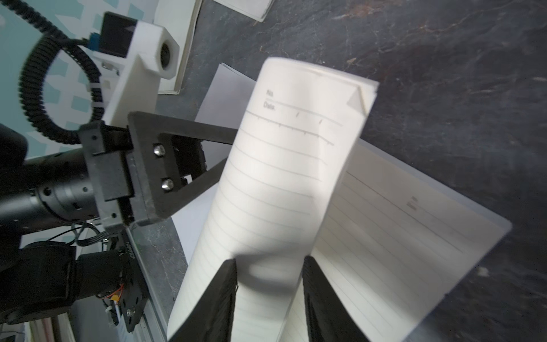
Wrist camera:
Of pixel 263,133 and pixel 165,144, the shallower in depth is pixel 263,133.
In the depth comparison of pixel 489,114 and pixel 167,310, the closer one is pixel 489,114.
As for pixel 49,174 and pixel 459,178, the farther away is pixel 49,174.
